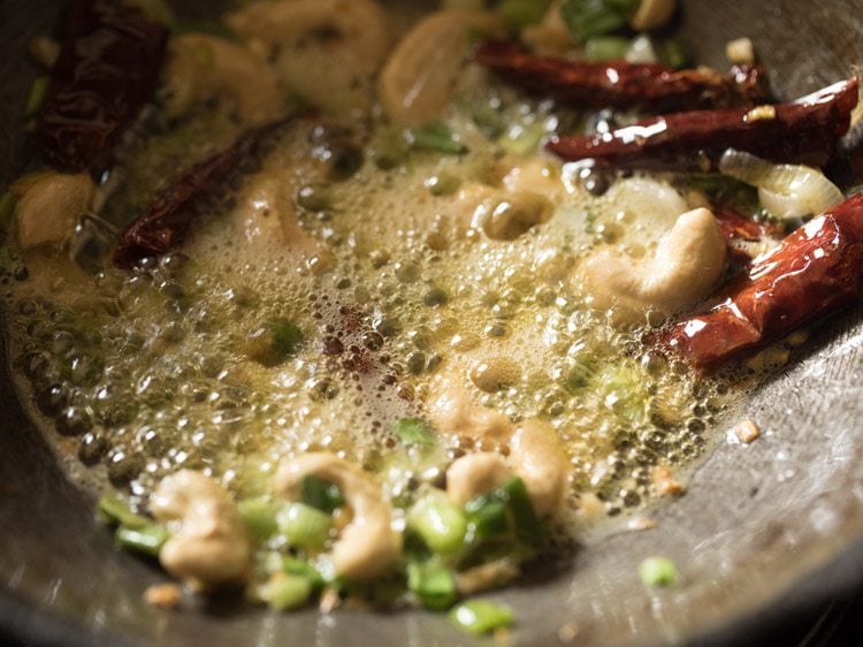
How far into the scene is the chopped green chili at pixel (480, 616), counting from the camera in cm? Answer: 20.7 cm.
camera to the curled red chili at pixel (624, 81) distance pls
(Unit: cm) Answer: 26.4 cm from the camera.
What's the camera's distance to the cashew nut at pixel (661, 272) in cm? Answer: Roughly 23.8 cm from the viewpoint.
With the gripper opened to 2.3 cm, will the sliced onion at pixel (783, 184) fit between the fingers? Answer yes or no. Answer: yes
Camera-to-sliced onion at pixel (783, 184) range in cm? Answer: Somewhere near 24.8 cm.
